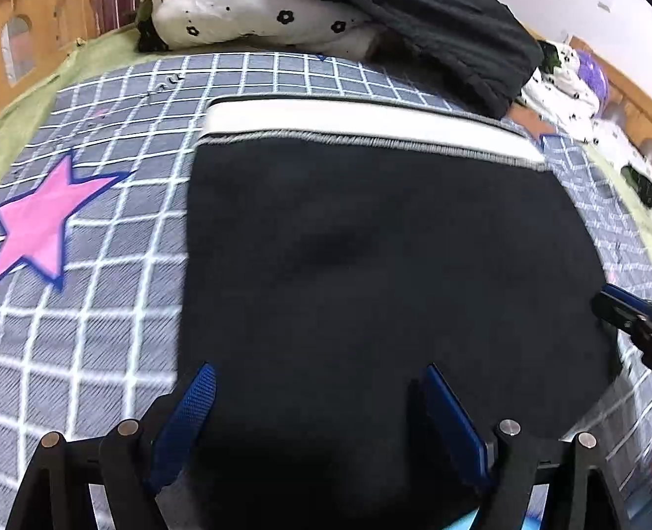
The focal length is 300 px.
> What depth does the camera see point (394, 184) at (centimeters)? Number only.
17.7
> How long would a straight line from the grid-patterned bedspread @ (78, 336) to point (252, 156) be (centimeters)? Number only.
15.3
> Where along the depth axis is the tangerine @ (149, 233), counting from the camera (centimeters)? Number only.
Not in view.
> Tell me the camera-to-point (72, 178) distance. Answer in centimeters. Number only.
20.2
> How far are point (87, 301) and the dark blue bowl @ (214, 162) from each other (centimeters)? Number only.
Not in frame.
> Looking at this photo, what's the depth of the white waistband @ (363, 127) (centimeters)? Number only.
19.3
